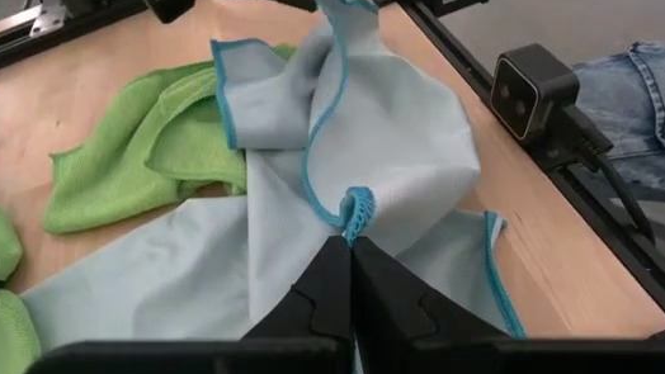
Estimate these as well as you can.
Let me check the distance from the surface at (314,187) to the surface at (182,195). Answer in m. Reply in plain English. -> Looks like 0.118 meters.
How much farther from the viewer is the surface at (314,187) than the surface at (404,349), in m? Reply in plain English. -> 0.199 meters, approximately.
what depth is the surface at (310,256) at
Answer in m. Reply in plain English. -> About 0.241 meters.
